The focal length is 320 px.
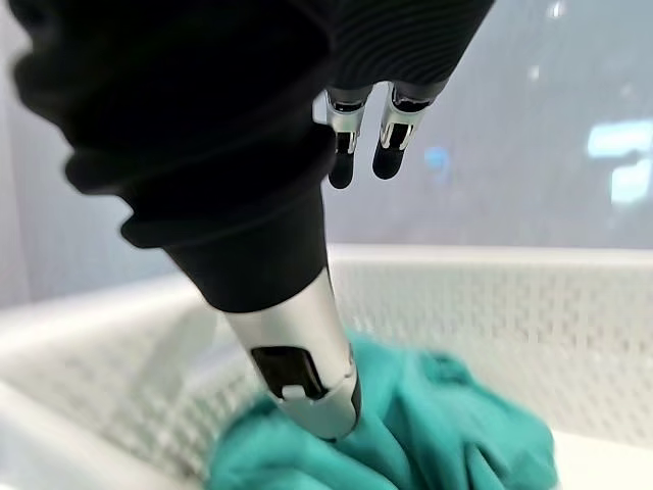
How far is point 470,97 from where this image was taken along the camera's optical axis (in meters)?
0.480

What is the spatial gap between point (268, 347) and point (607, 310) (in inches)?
11.93

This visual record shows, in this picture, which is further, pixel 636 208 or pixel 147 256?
pixel 147 256

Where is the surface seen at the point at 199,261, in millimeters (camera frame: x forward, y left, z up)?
(68, 23, 0)

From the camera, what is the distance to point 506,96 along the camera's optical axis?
46.3cm

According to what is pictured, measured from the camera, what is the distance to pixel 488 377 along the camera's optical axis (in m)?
0.298

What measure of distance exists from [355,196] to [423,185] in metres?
0.113

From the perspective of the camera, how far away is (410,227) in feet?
1.750

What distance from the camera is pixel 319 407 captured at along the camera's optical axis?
4.03 inches

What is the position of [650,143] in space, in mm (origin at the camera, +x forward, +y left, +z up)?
(407, -437, 150)

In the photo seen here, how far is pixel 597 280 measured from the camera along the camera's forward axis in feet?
0.839

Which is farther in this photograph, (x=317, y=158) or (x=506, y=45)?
(x=506, y=45)

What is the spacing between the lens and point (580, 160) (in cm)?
43.9

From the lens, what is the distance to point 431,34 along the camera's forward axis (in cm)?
8.8

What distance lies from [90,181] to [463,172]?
1.744 feet

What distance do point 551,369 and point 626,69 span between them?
1.370ft

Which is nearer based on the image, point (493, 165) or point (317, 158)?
point (317, 158)

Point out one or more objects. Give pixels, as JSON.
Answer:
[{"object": "teal laundry", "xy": [430, 430]}]
